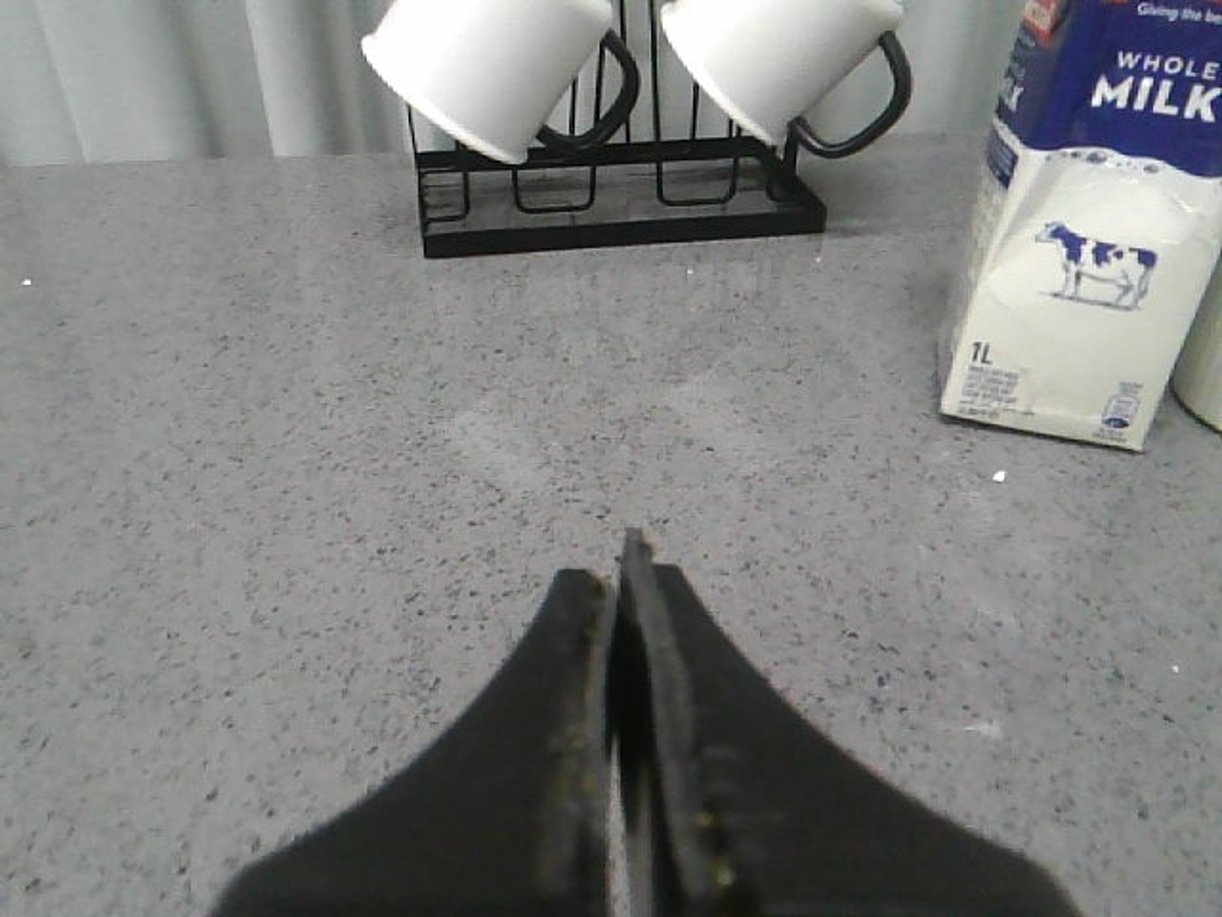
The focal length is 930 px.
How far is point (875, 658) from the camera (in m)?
0.276
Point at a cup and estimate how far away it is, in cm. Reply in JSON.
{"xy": [485, 67], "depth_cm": 42.2}
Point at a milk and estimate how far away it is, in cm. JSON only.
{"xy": [1096, 224], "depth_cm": 31.7}
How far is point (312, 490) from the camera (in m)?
0.339
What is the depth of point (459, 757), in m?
0.070
